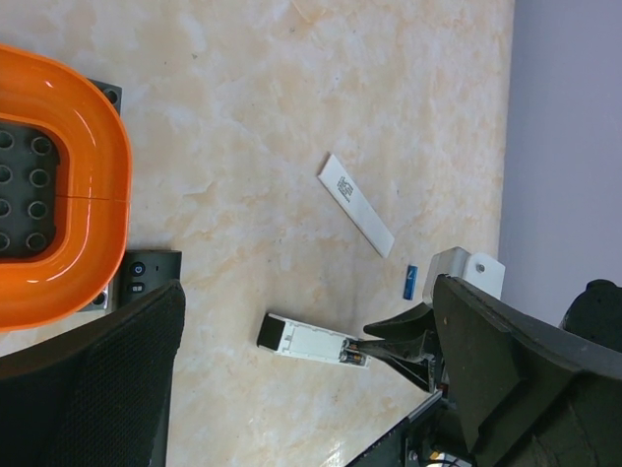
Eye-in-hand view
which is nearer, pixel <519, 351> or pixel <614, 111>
pixel <519, 351>

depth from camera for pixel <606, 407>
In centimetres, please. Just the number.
6.3

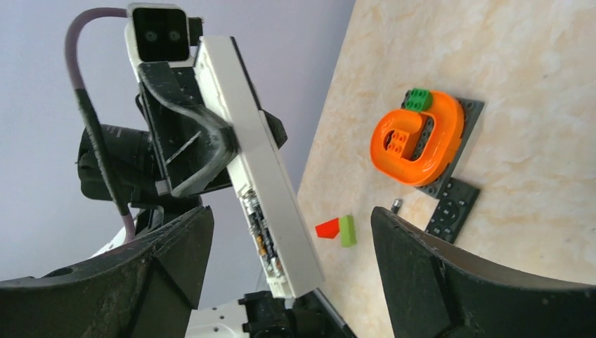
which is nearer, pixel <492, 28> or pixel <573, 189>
pixel <573, 189>

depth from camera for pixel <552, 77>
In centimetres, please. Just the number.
29.9

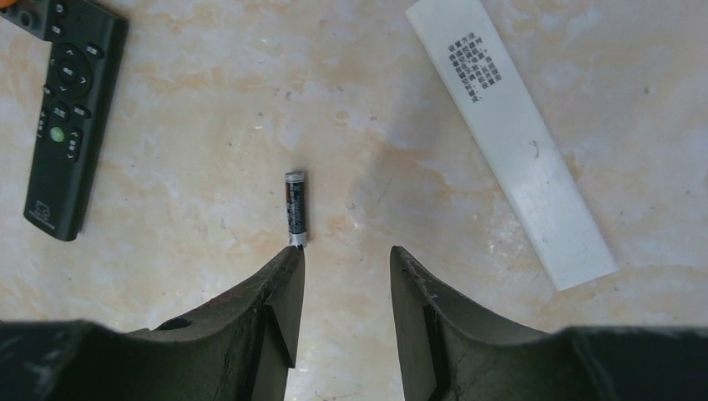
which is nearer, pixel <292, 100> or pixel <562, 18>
pixel <562, 18>

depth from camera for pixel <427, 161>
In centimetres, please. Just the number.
17.9

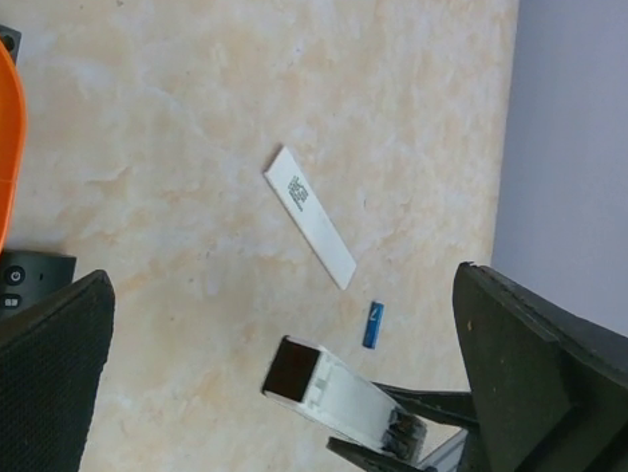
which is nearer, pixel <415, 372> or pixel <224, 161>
pixel <224, 161>

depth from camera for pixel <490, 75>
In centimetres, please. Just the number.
73.8

